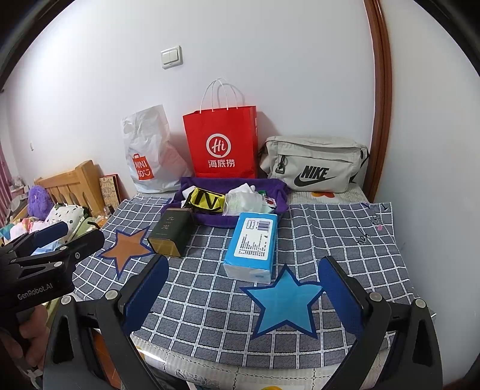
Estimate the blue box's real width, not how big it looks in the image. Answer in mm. 91
